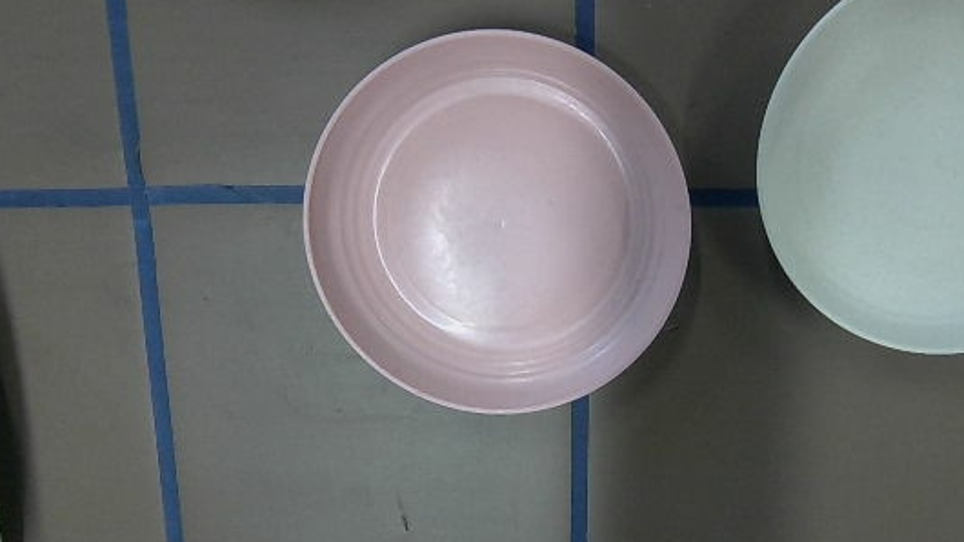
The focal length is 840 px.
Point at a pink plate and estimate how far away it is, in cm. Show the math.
Position in the image: (495, 219)
Opposite edges: (304, 221), (690, 221)
Size in pixels = 690 − 304 = 386 px
Actual size ≈ 20.2 cm
Depth = focal length × actual size ÷ size in pixels = 840 × 20.2 ÷ 386 = 44.0 cm
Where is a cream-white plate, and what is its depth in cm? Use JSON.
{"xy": [953, 150], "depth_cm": 44.1}
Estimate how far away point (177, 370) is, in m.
0.483
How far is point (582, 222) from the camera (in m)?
0.458
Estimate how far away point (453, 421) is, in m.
0.490
